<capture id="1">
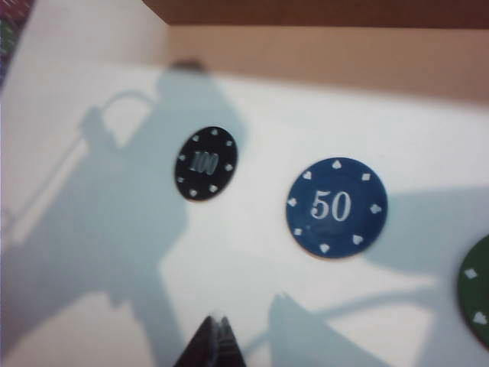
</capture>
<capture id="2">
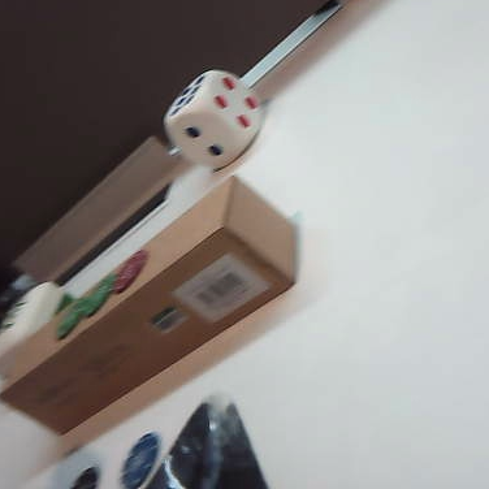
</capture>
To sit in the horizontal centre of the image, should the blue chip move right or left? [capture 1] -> left
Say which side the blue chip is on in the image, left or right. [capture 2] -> left
